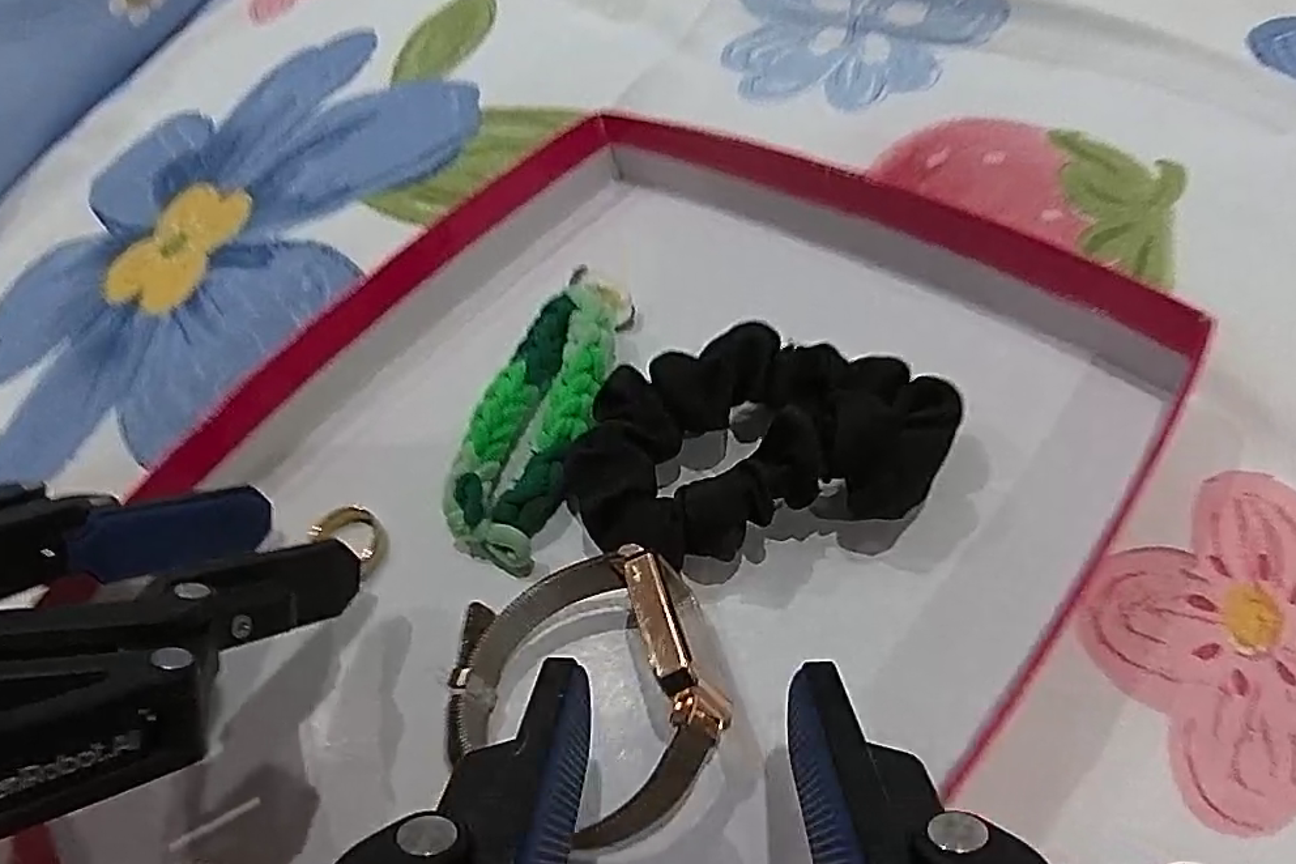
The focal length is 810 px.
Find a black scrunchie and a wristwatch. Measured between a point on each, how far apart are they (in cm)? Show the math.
Black scrunchie: at (869, 424), depth ≈ 16.1 cm
Wristwatch: at (659, 595), depth ≈ 14.8 cm
Gap in the image plane ≈ 5.4 cm
Depth gap = 16.1 − 14.8 = 1.3 cm
Total distance = √(gap in the image plane² + depth gap²) = √(5.4² + 1.3²) = 5.6 cm
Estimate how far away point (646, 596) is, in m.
0.148
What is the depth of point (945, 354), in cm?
19.7
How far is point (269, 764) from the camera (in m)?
0.168
